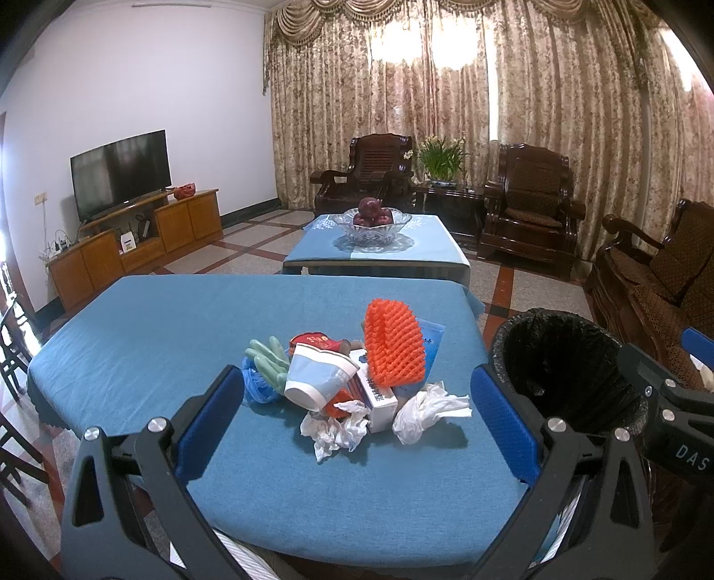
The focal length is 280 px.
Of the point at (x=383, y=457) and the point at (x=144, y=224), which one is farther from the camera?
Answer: point at (x=144, y=224)
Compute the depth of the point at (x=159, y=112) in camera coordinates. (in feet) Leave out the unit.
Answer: 6.4
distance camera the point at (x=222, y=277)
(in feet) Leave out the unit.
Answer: 2.5
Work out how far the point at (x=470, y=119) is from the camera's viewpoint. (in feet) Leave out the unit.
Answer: 7.2
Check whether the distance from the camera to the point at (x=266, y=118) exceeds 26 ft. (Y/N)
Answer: N.
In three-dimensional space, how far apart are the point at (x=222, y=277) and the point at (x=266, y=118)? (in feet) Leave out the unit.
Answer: 12.4
